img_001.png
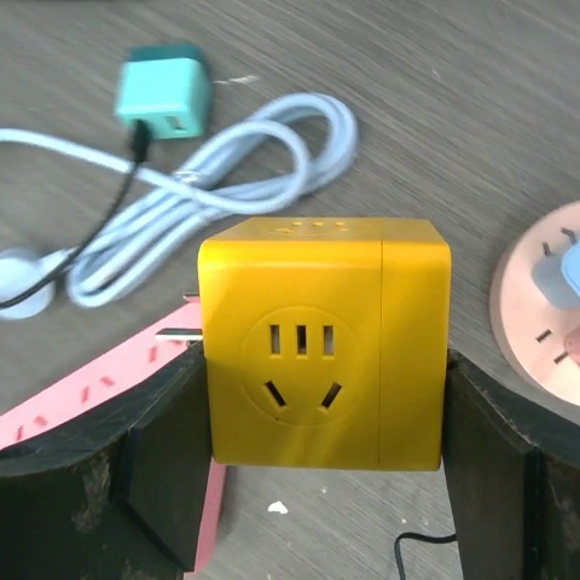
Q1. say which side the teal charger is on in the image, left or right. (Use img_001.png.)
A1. Left

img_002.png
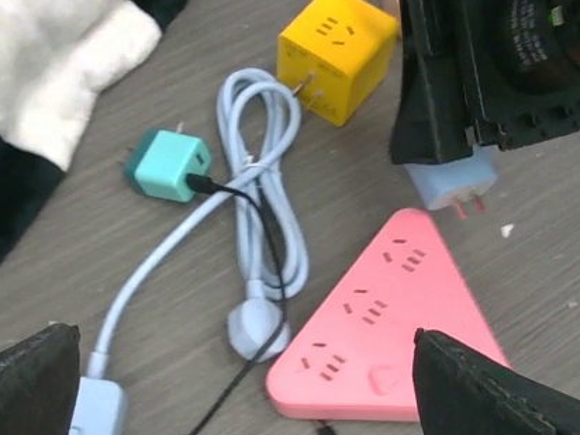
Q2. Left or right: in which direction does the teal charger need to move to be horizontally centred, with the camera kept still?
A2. Right

